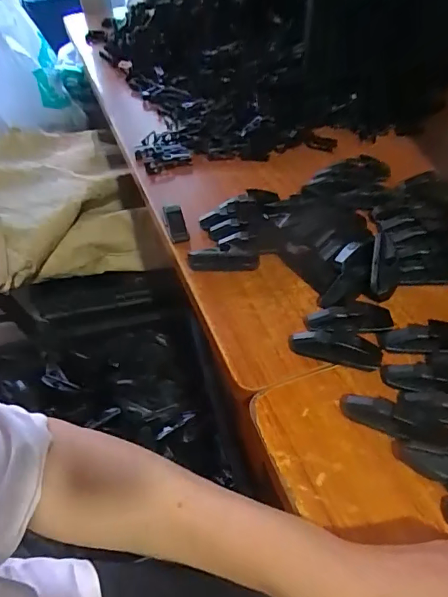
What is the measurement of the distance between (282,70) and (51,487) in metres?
0.67

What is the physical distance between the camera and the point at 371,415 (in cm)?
33.4

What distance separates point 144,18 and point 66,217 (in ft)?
1.52

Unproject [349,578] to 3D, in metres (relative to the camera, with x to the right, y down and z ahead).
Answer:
(0.064, 0.144, 0.229)

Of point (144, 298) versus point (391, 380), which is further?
point (144, 298)

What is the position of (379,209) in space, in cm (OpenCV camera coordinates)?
(17.8, -10.2, 52.3)

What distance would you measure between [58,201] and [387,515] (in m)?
0.79

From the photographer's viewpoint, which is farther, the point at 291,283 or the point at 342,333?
the point at 291,283

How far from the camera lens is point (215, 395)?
0.72 m

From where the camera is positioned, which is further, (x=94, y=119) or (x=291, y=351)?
(x=94, y=119)

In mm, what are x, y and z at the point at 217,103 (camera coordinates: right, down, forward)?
(-11, -301, 707)

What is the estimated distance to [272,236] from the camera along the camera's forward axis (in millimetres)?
494

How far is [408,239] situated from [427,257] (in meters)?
0.04

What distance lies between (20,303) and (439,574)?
844 mm

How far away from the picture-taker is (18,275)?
2.616 ft

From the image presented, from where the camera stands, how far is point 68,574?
37.1 centimetres

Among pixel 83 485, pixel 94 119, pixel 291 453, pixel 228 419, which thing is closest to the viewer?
pixel 83 485

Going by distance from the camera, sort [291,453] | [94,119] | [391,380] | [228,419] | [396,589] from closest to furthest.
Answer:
[396,589]
[291,453]
[391,380]
[228,419]
[94,119]

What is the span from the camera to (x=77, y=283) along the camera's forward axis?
35.31 inches

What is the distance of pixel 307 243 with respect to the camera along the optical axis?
48.6cm

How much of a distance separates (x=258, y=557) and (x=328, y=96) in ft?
2.24

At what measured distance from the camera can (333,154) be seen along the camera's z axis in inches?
25.41

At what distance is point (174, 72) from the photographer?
0.81 metres
